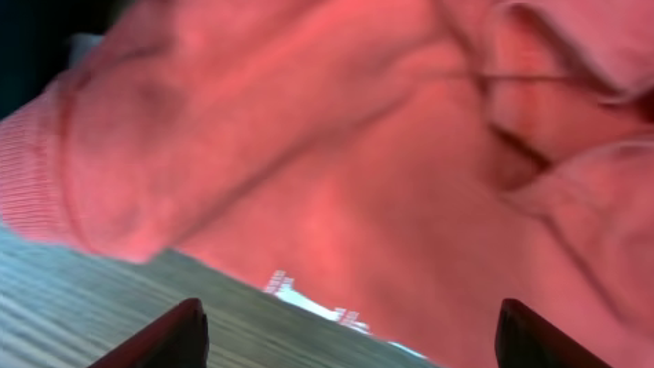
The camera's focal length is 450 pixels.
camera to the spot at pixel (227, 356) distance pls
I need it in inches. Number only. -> 7
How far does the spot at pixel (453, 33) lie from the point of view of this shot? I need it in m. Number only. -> 0.15
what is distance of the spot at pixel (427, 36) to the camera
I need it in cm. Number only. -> 15
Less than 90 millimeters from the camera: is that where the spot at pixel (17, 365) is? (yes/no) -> No
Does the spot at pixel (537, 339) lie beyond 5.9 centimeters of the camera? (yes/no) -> Yes
